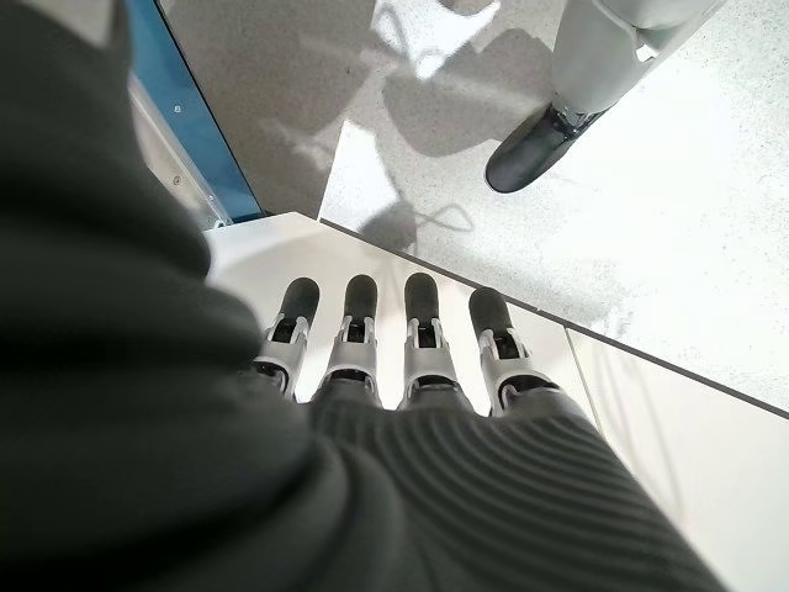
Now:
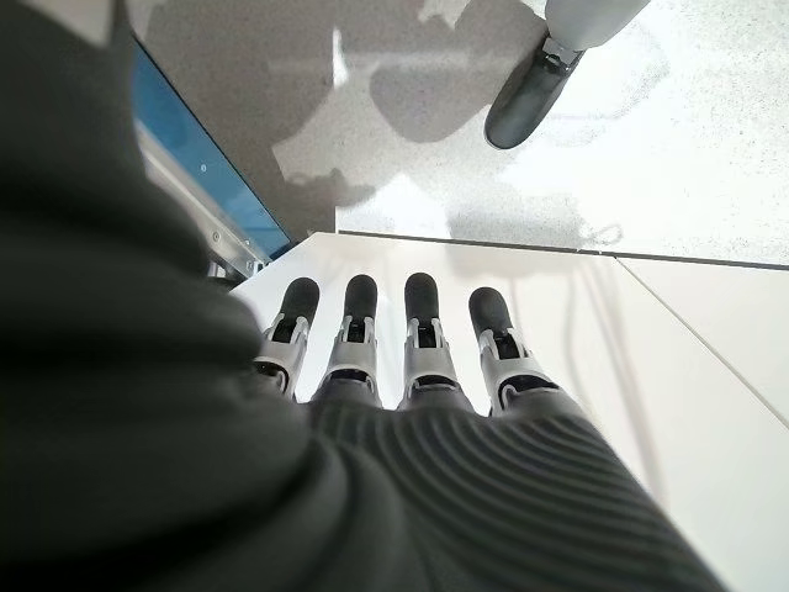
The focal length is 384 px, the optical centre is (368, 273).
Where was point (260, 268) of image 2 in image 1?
[220, 226]
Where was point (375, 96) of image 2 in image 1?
[391, 101]
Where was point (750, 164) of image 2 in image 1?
[723, 281]
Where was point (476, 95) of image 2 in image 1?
[486, 131]
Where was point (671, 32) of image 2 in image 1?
[685, 129]
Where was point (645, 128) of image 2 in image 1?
[633, 214]
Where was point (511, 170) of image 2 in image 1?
[498, 213]
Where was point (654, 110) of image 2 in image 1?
[647, 199]
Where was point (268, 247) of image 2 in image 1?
[233, 208]
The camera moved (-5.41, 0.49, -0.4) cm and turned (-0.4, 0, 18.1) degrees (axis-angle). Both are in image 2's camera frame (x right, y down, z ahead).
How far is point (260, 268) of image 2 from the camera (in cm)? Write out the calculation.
Match in image 1: (220, 226)
Lens distortion: small
Without the rotation = (220, 226) rotated by (0.4, 0, -18.1) degrees = (212, 272)
Disparity in x = 212 - 260 = -48 px
Pixels from centre = 212 - 368 = -156 px
Depth = (focal length · move right - pixels from centre · move ahead) / disparity = (384 · (-5.41) - (-156) · (-0.4)) / (-48) = (-2077.44 - 62.4) / (-48) = -2139.84 / (-48) = 44.6 cm
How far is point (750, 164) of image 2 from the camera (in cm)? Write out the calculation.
Match in image 1: (723, 281)
Lens distortion: too large to triangulate
Depth ≈ 48.6 cm
